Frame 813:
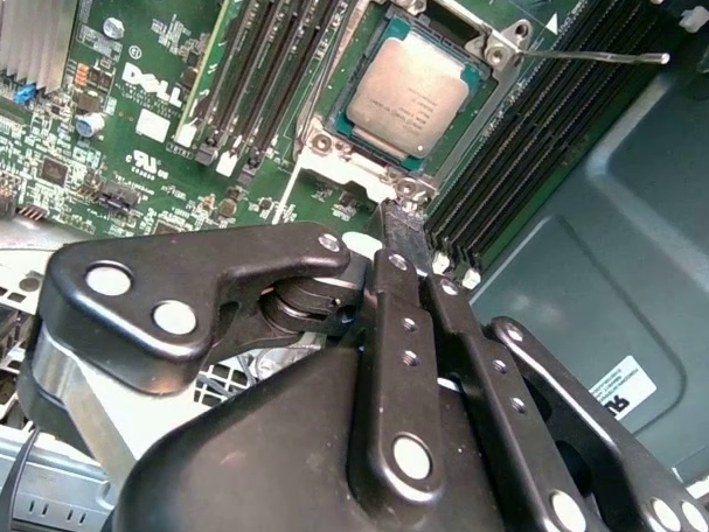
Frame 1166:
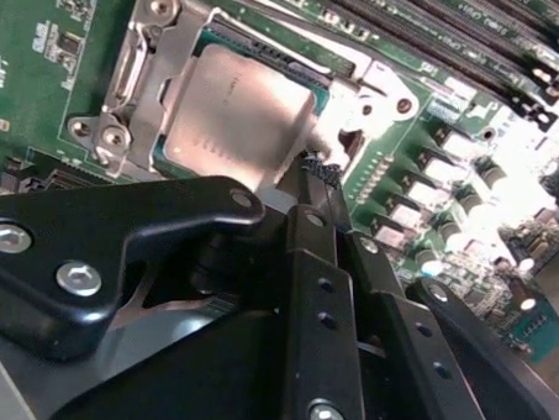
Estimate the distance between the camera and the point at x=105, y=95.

Approximately 0.162 metres.

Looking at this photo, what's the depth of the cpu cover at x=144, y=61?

Approximately 0.151 metres.

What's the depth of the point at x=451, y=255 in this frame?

Approximately 0.196 metres.

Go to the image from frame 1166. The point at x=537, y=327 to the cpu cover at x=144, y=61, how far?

Approximately 0.191 metres.

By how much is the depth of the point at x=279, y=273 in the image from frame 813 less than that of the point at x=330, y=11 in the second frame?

0.046 metres.

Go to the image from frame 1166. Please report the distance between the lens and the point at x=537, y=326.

Approximately 0.210 metres.

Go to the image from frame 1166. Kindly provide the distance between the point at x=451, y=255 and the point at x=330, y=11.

Approximately 0.107 metres.

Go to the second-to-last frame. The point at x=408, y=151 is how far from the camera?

Approximately 0.211 metres.

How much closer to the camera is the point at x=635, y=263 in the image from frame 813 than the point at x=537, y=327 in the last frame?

0.038 metres.

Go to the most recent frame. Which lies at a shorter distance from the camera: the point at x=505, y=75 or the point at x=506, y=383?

The point at x=506, y=383.

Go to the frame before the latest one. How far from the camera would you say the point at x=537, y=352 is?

Approximately 0.114 metres.

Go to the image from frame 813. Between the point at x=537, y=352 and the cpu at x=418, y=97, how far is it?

Approximately 0.127 metres.

